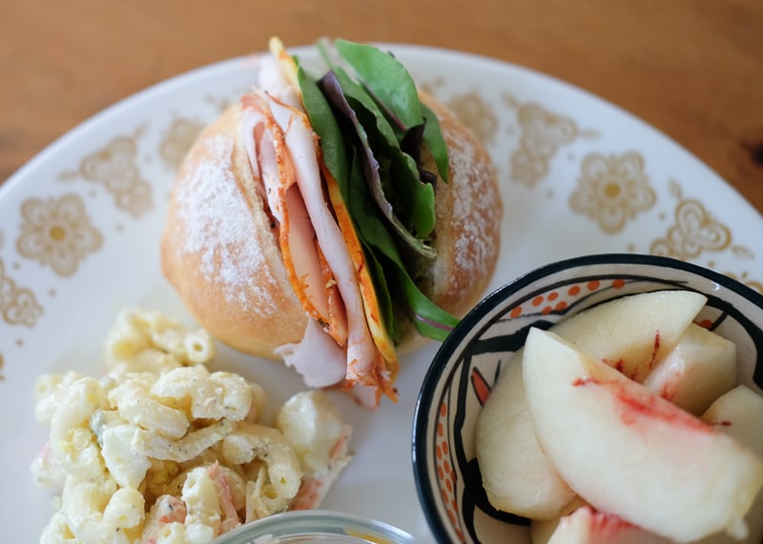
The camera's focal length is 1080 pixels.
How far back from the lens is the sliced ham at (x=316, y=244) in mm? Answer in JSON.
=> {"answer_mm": 272}
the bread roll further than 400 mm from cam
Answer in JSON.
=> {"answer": false}
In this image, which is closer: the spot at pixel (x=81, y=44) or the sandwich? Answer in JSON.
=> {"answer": "sandwich"}
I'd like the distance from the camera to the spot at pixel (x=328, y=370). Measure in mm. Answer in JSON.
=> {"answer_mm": 282}
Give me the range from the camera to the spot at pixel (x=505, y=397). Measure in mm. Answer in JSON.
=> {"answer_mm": 251}
